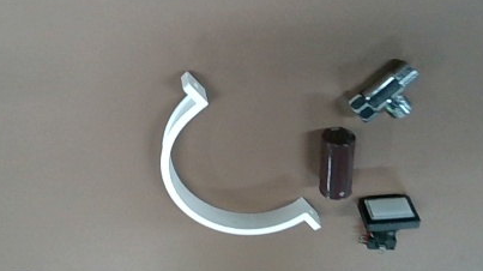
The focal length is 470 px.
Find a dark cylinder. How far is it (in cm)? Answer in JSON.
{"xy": [338, 142], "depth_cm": 40.2}
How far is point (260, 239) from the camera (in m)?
0.488
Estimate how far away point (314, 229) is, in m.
0.481
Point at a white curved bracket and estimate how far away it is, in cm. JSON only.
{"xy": [229, 222], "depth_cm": 45.4}
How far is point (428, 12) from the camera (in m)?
0.370
